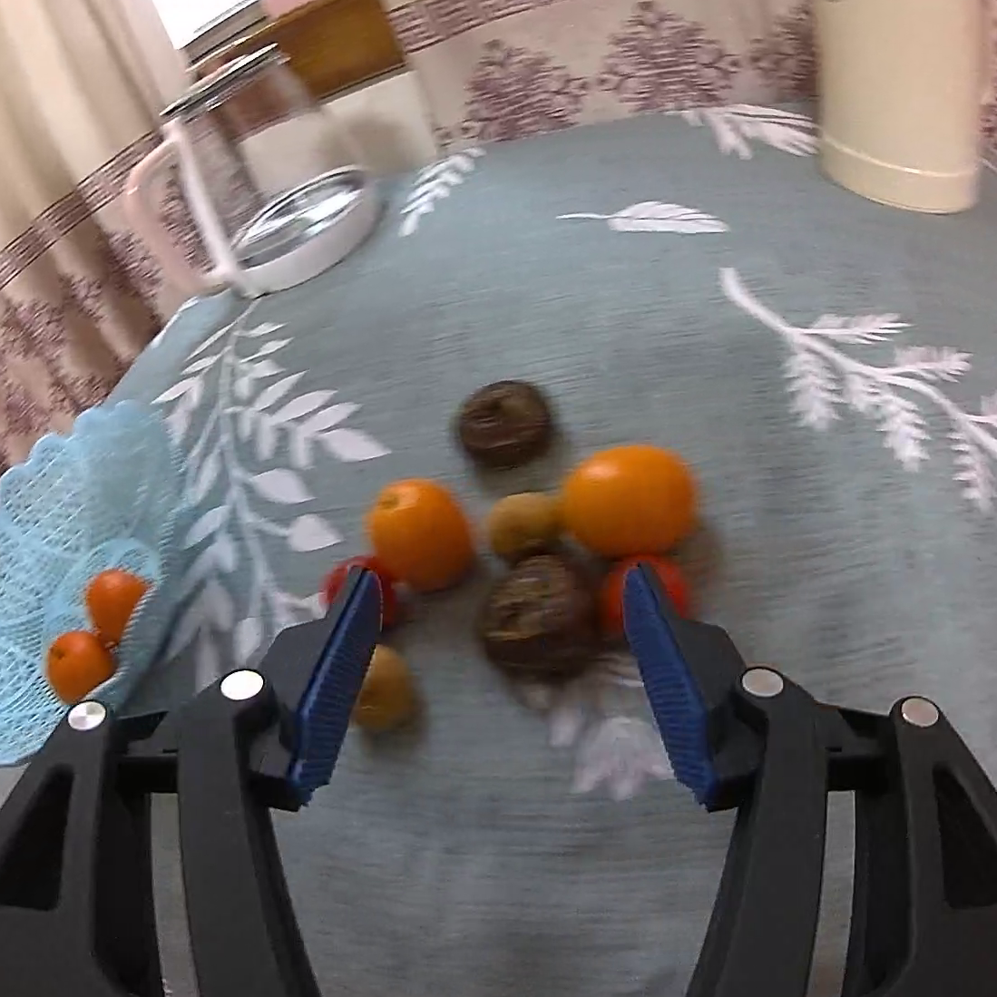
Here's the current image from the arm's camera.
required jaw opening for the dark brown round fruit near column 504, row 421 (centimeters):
4
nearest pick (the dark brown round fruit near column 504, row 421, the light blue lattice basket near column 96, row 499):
dark brown round fruit
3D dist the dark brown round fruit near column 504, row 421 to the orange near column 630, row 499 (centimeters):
7
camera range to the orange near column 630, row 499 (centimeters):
17
